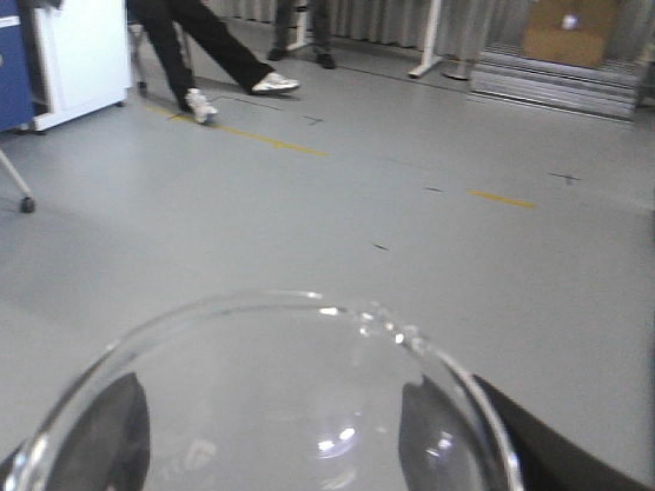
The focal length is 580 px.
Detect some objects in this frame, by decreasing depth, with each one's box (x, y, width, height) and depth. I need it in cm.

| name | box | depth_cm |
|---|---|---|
| white sneaker | [252, 72, 48, 22] | 351.6 |
| white sneaker | [185, 88, 33, 37] | 304.3 |
| white cabinet | [31, 0, 100, 131] | 285.3 |

